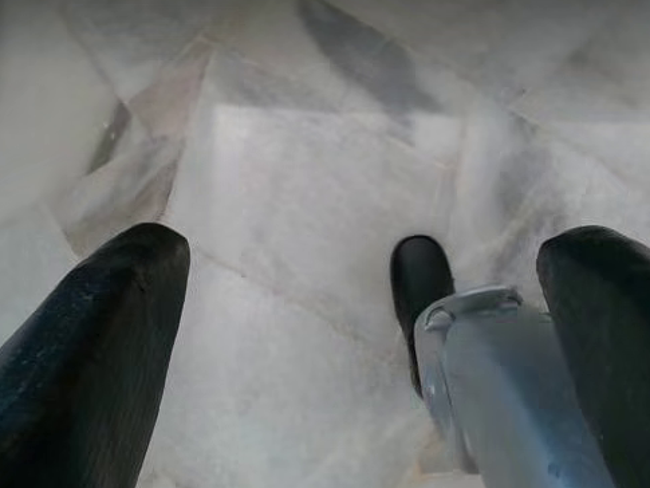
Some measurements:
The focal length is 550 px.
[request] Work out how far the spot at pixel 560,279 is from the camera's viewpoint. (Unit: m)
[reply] 0.094 m
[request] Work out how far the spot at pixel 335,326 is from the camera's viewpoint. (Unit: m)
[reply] 0.647 m
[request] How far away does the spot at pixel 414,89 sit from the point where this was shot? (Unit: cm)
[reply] 63.1 cm
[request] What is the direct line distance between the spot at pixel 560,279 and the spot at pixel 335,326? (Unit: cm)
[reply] 56.0 cm
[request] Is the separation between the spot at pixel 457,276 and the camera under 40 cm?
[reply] nope
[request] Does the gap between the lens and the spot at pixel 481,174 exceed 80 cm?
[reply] nope
